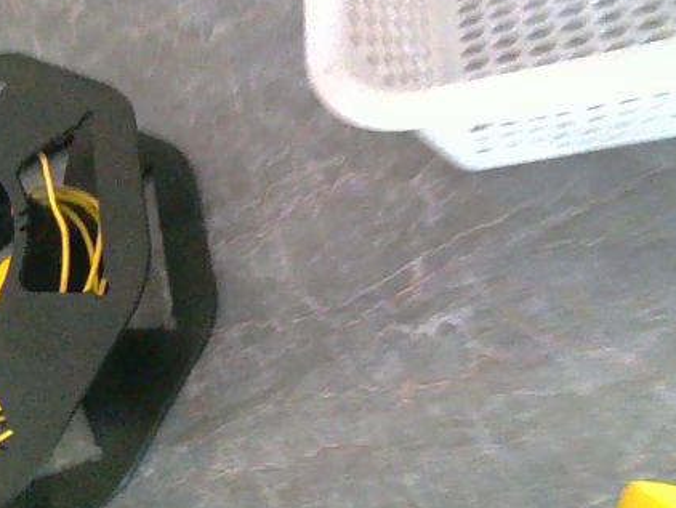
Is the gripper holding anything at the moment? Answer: Nothing that can be seen
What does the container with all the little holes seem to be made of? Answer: It seems to be made of white plastic.
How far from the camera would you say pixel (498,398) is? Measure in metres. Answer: 0.262m
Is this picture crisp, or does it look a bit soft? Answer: It looks soft and slightly grainy, without crisp fine detail.
